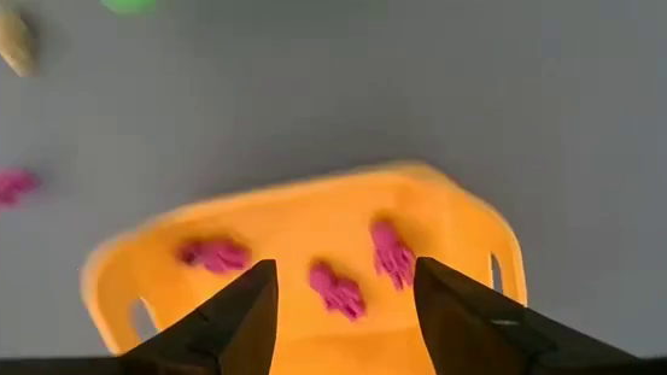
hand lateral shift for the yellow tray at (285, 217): left 2.1 cm
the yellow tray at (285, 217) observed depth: 18.4 cm
